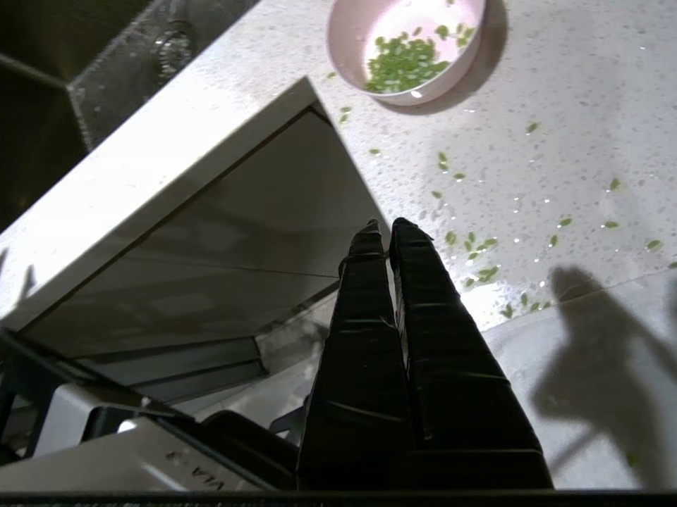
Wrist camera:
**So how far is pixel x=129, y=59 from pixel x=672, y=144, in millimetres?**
854 millimetres

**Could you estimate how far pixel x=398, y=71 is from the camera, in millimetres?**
352 millimetres

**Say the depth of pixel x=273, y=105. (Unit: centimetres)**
41.3 centimetres

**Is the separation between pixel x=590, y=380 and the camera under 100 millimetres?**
no

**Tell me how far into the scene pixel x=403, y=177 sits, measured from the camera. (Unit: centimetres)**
33.5 centimetres

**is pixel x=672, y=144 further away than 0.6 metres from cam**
no

